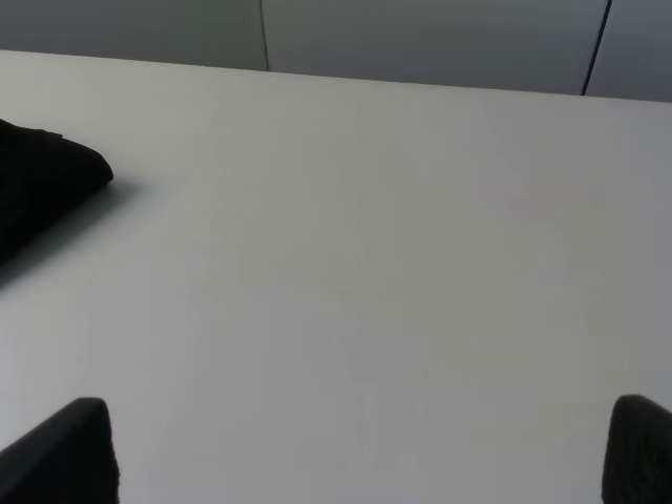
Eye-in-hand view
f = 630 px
The estimated distance from the clothes near (x=43, y=189) to the surface at (x=586, y=38) is 0.584 m.
Along the depth axis, the surface at (x=229, y=38) lies beyond the surface at (x=628, y=251) by 0.340 m.
The scene depth at the clothes near (x=43, y=189) is 0.498 m.
Depth-wise, the surface at (x=228, y=151) exceeds the surface at (x=612, y=391) by 0.198 m.
The actual distance between the surface at (x=229, y=38) and the surface at (x=374, y=279) is close to 0.485 m.
The distance from the surface at (x=419, y=321) to the surface at (x=228, y=151) is 0.255 m.
From where the picture was taken, the surface at (x=374, y=279) is about 0.457 m away.
